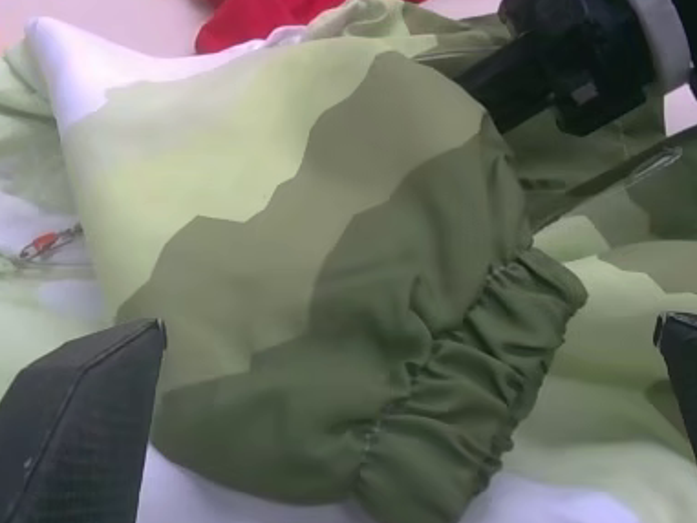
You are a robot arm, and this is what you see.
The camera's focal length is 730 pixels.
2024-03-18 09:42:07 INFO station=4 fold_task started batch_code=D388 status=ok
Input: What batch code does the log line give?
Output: The batch code is D388.
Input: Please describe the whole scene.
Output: A garment with a pattern of white, pale green and darker green patches is spread out in a loose pile, with a gathered end in the middle of the view. Something red lies behind it on a pale surface. Dark gripper fingers show at the left and right edges, and a black device with a pale band reaches in at the top right.
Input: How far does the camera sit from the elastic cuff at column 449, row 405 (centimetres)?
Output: About 15.3 cm
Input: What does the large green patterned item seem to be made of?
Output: Thin woven fabric
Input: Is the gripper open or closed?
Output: The gripper is open, with its two fingers far apart.
